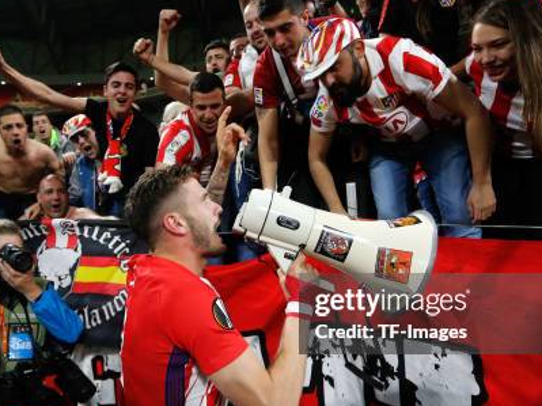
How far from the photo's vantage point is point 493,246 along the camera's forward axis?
7.82ft

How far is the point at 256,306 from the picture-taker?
275 cm

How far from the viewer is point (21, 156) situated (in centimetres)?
455

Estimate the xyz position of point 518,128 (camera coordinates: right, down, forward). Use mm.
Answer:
(1062, -320, 2320)

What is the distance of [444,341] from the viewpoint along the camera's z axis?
2.33 m

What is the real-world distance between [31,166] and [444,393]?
390 cm

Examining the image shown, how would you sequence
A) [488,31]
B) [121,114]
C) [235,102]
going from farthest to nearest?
[121,114], [235,102], [488,31]

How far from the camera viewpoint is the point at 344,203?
297 cm

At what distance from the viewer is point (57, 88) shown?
63.6 ft

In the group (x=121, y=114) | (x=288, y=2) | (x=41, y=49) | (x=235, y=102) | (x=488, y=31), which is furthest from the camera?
(x=41, y=49)

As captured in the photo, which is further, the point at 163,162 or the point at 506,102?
the point at 163,162

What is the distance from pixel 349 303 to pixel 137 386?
1.11 metres

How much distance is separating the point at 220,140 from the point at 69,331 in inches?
51.3

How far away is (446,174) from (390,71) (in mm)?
600

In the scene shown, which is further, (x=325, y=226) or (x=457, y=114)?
(x=457, y=114)

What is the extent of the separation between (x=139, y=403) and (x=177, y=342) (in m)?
0.27

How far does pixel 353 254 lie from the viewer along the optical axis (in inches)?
68.1

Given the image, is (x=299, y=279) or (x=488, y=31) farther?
(x=488, y=31)

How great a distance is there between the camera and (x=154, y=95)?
17097 mm

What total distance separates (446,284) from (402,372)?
0.45 metres

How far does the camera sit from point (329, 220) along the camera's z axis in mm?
1731

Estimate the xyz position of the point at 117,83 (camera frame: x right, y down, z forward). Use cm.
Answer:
(-126, -98, 408)

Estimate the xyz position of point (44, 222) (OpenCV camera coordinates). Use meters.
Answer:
(-1.48, 0.12, 3.19)
